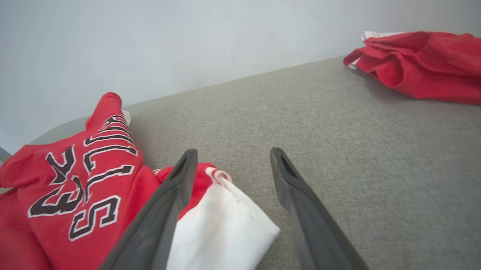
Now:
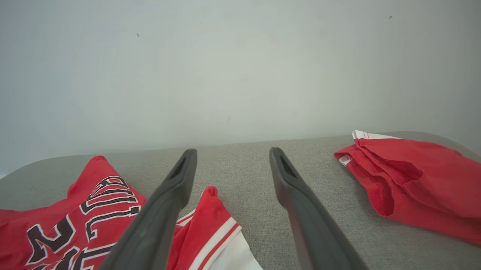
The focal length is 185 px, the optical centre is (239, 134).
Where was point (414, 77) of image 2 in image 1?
out of view
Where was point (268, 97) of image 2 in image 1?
[272, 28]
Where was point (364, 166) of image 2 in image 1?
[373, 54]
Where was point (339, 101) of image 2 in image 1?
[349, 21]
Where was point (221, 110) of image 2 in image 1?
[225, 50]
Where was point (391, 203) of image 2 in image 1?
[400, 75]
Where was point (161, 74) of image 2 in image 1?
[161, 18]
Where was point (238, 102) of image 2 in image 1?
[241, 38]
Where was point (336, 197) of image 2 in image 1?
[346, 91]
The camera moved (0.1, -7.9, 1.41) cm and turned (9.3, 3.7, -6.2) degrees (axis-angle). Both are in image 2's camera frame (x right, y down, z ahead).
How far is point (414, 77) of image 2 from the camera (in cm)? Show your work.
In image 1: out of view, so can't triangulate
Depth by eye ~ 40.8 cm
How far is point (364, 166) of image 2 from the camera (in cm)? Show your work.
In image 1: (373, 54)
Lens distortion: small
With the camera's turn undone = (373, 54) rotated by (-9.3, -3.7, 6.2) degrees = (355, 103)
Disparity in y = 103 - 166 = -63 px
Pixels from centre = 103 - 134 = -31 px
Depth = (focal length * move down - pixels from centre * move ahead) / disparity = (185 * (-7.9) - (-31) * 1.41) / (-63) = (-1461.5 - (-43.71)) / (-63) = -1417.79 / (-63) = 22.5 cm
